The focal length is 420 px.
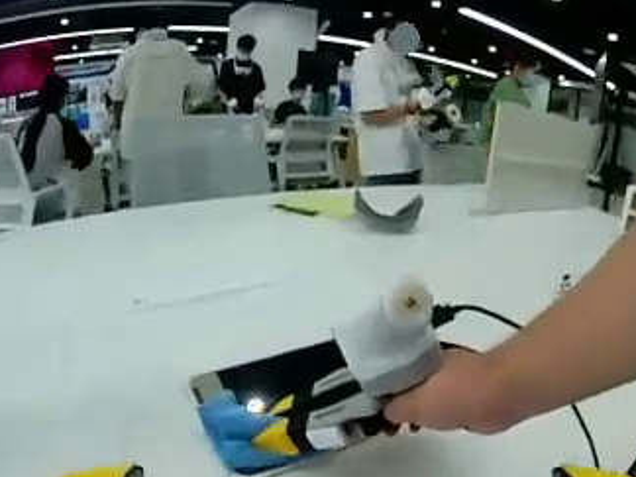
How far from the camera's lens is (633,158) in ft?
14.97

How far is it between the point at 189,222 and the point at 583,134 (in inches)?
61.25

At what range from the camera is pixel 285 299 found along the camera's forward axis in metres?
0.65

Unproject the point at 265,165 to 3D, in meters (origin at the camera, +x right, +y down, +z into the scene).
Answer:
(-0.177, -0.250, 1.406)

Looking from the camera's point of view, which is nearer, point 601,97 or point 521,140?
point 521,140

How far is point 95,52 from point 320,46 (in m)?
3.57

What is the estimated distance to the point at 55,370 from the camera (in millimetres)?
434

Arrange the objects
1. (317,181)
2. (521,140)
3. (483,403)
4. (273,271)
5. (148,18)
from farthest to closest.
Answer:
(148,18)
(317,181)
(521,140)
(273,271)
(483,403)

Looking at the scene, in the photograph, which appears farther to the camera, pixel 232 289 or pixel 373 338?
pixel 232 289

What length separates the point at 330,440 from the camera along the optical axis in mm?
303

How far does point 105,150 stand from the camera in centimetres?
272.1

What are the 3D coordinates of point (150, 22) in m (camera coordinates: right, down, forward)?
(-2.681, -3.513, 5.646)

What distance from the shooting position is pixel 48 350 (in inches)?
18.59

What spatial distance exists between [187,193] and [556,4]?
198.24 inches

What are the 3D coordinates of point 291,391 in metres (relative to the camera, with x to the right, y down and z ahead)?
(-0.030, 0.167, 0.436)

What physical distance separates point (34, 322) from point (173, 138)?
2.669 ft

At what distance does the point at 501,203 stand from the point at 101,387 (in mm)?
1255

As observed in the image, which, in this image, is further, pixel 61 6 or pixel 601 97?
pixel 61 6

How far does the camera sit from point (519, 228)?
1171 millimetres

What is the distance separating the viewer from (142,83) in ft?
6.42

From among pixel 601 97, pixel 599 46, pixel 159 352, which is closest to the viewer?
pixel 159 352

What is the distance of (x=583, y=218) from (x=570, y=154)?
10.61 inches

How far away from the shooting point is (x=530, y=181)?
134.1 centimetres
